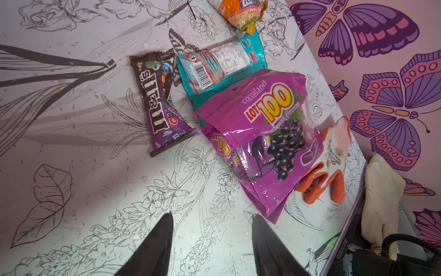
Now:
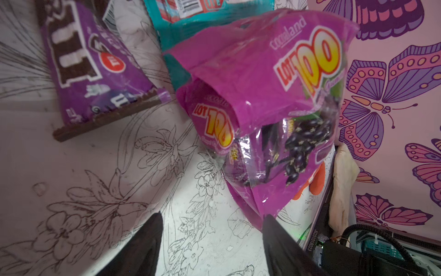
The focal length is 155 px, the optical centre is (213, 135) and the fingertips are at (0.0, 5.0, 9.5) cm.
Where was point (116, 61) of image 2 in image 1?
[174, 120]
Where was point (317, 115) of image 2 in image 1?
[279, 132]
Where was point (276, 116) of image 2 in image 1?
[252, 135]
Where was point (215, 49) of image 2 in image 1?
[218, 106]
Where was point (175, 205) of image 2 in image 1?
[205, 195]
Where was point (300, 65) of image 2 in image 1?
[264, 106]
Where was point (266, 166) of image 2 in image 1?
[259, 166]
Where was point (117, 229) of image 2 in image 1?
[175, 203]
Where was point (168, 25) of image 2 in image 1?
[196, 94]
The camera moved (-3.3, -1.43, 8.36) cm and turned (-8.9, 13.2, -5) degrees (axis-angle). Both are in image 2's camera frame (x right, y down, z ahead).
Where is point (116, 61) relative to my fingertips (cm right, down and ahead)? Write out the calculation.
Match in image 1: (174, 120)
Lens distortion: small
Corrected for the turn = (174, 120) rotated by (8.9, -13.2, 5) degrees = (134, 87)
Parallax in y = 87 − 61 = 26 px
Pixels from centre = 87 − 135 = -48 px
Depth = (focal length × move down − pixels from centre × move ahead) / parallax = (155 × (-1.43) − (-48) × 8.36) / 26 = (-221.65 − (-401.28)) / 26 = 179.63 / 26 = 6.9 cm
Right of the camera ≈ -4.3 cm
Down from the camera ≈ -3.1 cm
Offset = (right, down, depth) − fingertips = (-4.3, -3.1, 6.9) − (0.0, 5.0, 9.5) = (-4.3, -8.1, -2.6) cm
Would closing now pinch that exact spot? no
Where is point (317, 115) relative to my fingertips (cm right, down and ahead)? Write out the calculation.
Match in image 1: (279, 132)
Lens distortion: small
Corrected for the turn = (279, 132) rotated by (8.9, -13.2, 5) degrees = (241, 113)
Parallax in x = 241 − 317 = -76 px
Pixels from centre = 241 − 213 = 28 px
Depth = (focal length × move right − pixels from centre × move ahead) / parallax = (155 × (-3.3) − 28 × 8.36) / (-76) = (-511.5 − 234.08) / (-76) = -745.58 / (-76) = 9.8 cm
Right of the camera = (x − centre x) × depth / focal length = (317 − 213) × 9.8 / 155 = 6.6 cm
Down from the camera = (y − centre y) × depth / focal length = (115 − 135) × 9.8 / 155 = -1.3 cm
Offset = (right, down, depth) − fingertips = (6.6, -1.3, 9.8) − (0.0, 5.0, 9.5) = (6.6, -6.3, 0.3) cm
Would closing now pinch that exact spot? no
